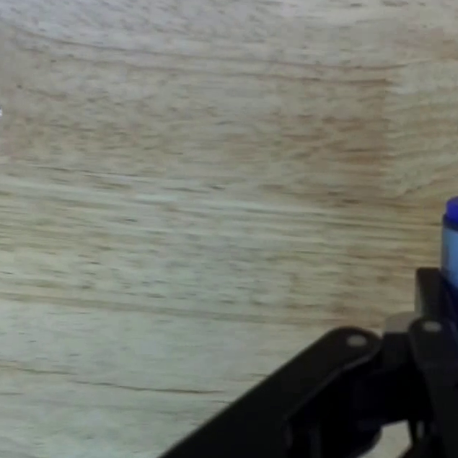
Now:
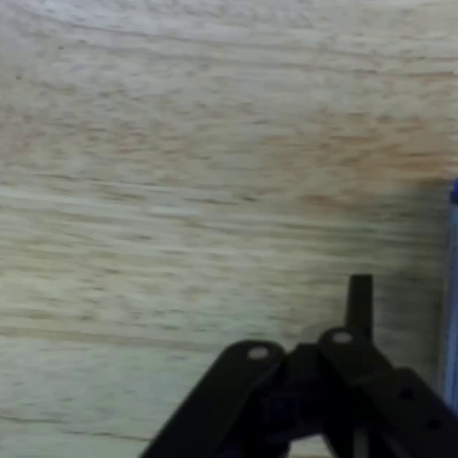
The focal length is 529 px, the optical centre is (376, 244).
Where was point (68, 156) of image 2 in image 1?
[63, 151]
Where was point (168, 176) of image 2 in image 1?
[147, 168]
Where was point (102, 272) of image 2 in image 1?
[96, 249]
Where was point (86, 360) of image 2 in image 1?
[87, 322]
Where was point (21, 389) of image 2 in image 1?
[34, 345]
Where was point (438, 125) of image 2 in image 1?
[375, 124]
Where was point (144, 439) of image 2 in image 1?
[138, 388]
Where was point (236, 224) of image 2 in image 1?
[206, 209]
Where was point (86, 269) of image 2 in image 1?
[84, 246]
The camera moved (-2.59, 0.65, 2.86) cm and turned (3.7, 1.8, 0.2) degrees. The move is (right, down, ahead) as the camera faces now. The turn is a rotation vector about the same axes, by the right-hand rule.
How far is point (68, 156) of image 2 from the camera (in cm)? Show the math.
In image 1: (63, 151)
Lens distortion: small
Corrected for the turn = (63, 151) rotated by (-3.7, -1.8, -0.2) degrees = (43, 186)
Shift in y = 186 - 156 = 30 px
Pixels from centre = 186 - 244 = -58 px
Depth = (focal length × move down - pixels from centre × move ahead) / shift = (529 × 0.65 - (-58) × 2.86) / 30 = (343.85 - (-165.88)) / 30 = 509.73 / 30 = 17.0 cm
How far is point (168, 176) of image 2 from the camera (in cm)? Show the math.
In image 1: (147, 168)
Lens distortion: small
Corrected for the turn = (147, 168) rotated by (-3.7, -1.8, -0.2) degrees = (129, 203)
Shift in x = 129 - 168 = -39 px
Pixels from centre = 129 - 376 = -247 px
Depth = (focal length × move right - pixels from centre × move ahead) / shift = (529 × (-2.59) - (-247) × 2.86) / (-39) = (-1370.11 - (-706.42)) / (-39) = -663.69 / (-39) = 17.0 cm
